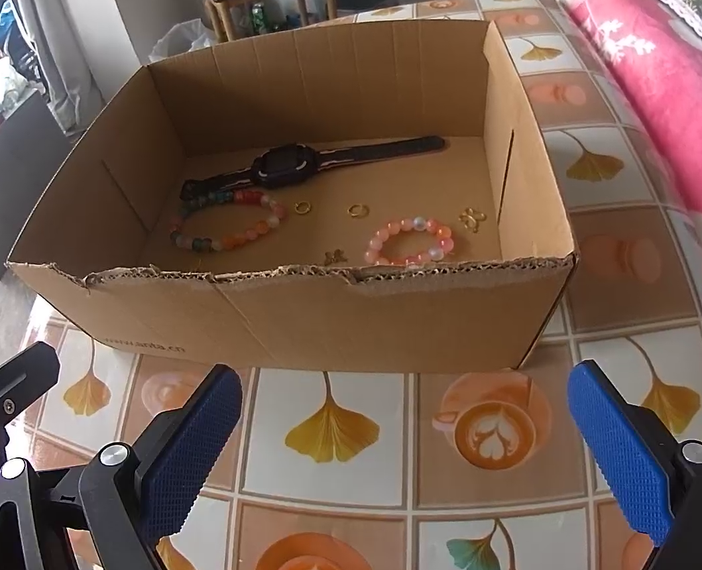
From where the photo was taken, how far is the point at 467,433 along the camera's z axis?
0.22m

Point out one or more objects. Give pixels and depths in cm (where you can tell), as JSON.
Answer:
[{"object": "black watch", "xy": [290, 166], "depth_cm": 33.3}, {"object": "open cardboard box", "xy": [296, 312], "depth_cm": 17.7}, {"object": "pink bead bracelet", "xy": [410, 240]}, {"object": "multicoloured bead bracelet", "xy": [228, 227]}]

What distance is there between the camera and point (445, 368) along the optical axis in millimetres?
228

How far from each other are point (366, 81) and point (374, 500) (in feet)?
0.97

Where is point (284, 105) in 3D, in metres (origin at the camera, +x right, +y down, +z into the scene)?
(-0.061, -0.152, 0.325)

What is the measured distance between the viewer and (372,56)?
28.1cm

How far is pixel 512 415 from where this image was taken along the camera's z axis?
21.7 centimetres

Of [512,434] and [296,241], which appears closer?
[512,434]

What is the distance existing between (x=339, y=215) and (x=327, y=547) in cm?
23.4

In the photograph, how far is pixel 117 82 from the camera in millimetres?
1346

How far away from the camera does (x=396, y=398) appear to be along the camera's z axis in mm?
237

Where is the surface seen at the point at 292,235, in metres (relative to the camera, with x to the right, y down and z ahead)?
(-0.046, -0.038, 0.314)

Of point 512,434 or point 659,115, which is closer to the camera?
point 512,434

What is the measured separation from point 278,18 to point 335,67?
1664mm

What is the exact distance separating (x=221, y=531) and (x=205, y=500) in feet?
0.07

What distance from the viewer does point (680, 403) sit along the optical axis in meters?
0.19

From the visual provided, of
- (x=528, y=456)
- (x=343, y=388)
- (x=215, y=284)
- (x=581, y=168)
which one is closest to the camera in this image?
(x=215, y=284)

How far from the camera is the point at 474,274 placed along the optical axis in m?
0.14
